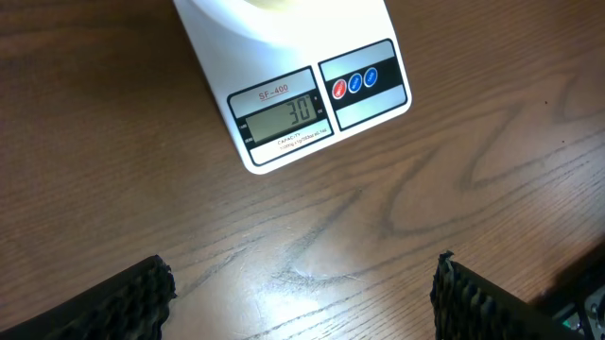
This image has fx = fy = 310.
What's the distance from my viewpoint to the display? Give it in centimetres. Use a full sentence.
The estimated depth of the display from the camera is 23.0 cm.
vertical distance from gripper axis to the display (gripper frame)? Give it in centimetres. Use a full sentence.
Looking through the wrist camera, the vertical separation between the gripper's forward line and the display is 0.9 cm up.
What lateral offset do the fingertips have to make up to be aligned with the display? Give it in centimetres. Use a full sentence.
The lateral offset of the display from the gripper fingertips is 0.8 cm to the left.
